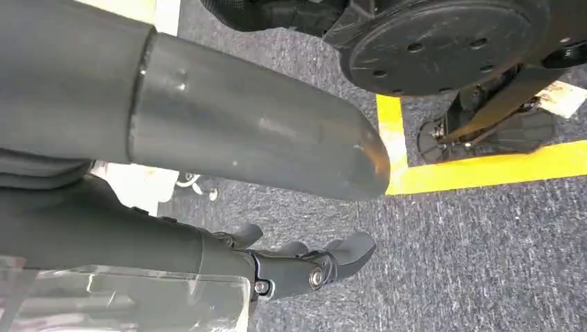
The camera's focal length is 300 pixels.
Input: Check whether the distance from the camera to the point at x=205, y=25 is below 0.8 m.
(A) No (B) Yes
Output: A
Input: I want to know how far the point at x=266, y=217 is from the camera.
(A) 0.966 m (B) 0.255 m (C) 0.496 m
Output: A
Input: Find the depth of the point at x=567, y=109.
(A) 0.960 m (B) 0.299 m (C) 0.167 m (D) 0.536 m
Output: D
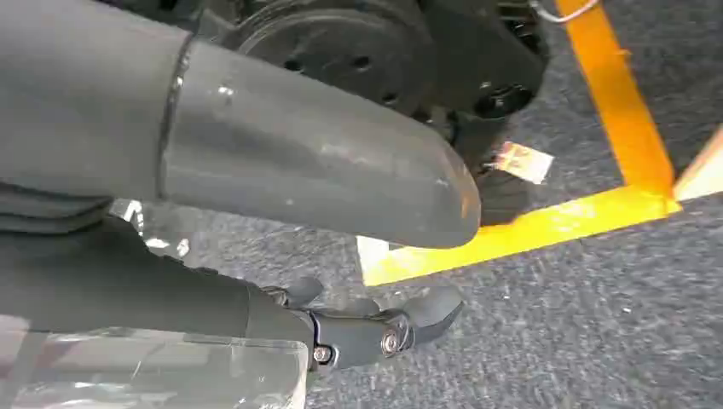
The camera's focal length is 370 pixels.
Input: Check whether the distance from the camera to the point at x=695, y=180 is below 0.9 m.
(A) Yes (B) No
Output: A
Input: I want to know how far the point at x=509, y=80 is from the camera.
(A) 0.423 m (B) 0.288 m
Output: B
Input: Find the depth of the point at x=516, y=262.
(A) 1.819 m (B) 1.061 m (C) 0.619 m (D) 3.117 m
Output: C
